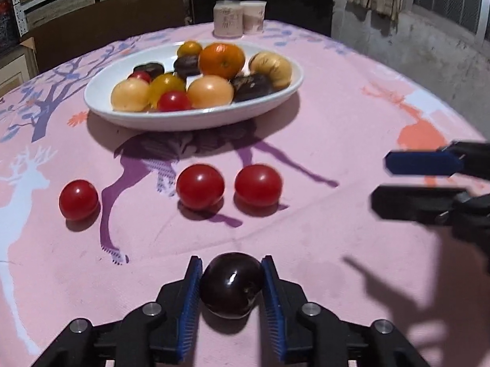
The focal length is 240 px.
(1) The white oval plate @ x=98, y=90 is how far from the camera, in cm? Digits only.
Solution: 23
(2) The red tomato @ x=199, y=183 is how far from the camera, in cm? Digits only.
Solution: 15
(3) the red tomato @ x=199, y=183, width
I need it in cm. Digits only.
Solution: 3
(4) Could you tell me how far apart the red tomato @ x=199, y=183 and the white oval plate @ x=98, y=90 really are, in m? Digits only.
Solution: 0.20
